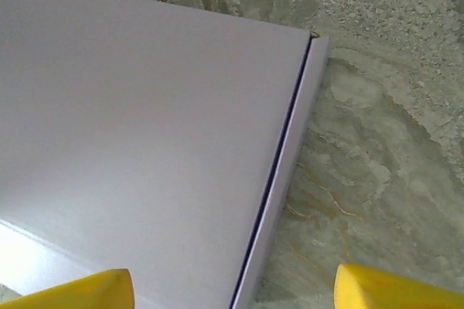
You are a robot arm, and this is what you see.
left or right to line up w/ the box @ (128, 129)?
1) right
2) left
2)
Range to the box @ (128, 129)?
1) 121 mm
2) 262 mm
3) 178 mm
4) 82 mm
3)
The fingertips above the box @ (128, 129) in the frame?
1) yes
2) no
2)
